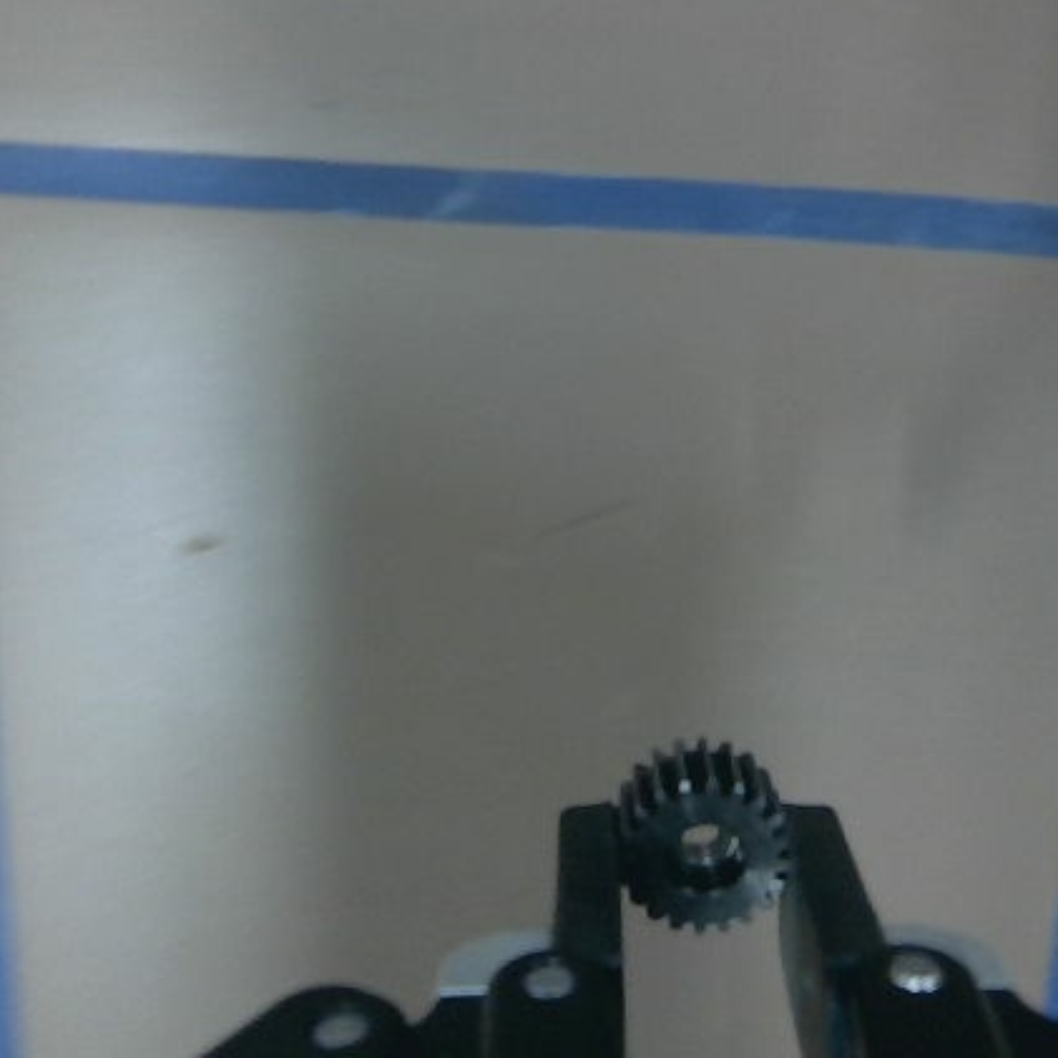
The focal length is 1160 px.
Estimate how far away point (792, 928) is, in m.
0.143
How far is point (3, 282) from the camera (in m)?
0.248
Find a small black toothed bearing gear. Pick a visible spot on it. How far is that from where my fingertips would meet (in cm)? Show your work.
Where the fingertips would meet: pixel (697, 876), depth ≈ 16.0 cm
Small black toothed bearing gear: pixel (697, 812), depth ≈ 15.6 cm
Ahead = object depth − fingertip depth = 15.6 − 16.0 = -0.4 cm
Right of the fingertips ≈ 0.0 cm
Down from the fingertips ≈ -1.0 cm
Straight-line distance = √(ahead² + right² + down²) = √((-0.4)² + 0.0² + (-1.0)²) = 1.1 cm
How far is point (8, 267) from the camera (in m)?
0.247
